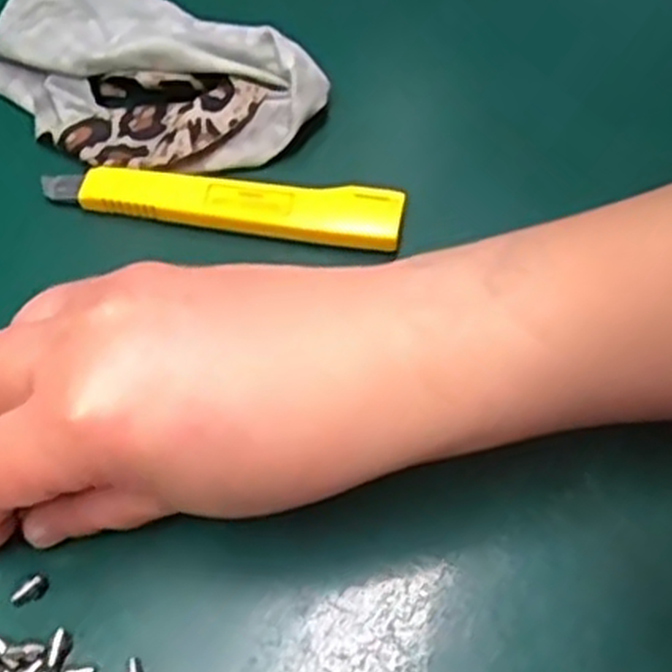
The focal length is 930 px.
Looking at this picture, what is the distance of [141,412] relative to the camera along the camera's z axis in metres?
0.213

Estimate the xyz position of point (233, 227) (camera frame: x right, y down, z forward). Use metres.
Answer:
(-0.036, -0.038, 0.323)

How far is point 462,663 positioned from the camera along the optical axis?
25.4 cm

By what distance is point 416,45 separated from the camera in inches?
30.89

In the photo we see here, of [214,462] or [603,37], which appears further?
[603,37]

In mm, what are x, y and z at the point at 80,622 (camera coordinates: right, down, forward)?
(-71, 79, 261)

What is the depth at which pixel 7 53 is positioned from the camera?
35.4cm

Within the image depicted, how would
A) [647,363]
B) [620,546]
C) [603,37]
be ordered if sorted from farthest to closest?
[603,37] → [620,546] → [647,363]

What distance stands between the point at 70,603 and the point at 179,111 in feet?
0.588

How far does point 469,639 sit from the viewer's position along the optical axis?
25.7 cm

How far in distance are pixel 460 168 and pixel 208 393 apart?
0.767 meters

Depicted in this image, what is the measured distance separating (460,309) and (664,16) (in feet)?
1.542

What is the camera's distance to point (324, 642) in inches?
10.15

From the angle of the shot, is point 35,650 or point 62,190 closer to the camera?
point 35,650

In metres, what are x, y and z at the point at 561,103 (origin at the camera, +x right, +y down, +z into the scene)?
(0.199, -0.205, 0.816)

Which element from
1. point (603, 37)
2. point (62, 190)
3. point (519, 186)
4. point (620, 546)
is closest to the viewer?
point (620, 546)

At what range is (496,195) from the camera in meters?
0.996

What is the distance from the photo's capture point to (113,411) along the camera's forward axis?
0.694 ft

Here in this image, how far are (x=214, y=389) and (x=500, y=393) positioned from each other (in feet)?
0.231

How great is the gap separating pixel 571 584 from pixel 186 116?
20.9 cm

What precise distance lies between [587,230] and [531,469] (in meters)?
0.075

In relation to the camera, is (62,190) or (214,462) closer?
(214,462)

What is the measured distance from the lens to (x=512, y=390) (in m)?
0.232
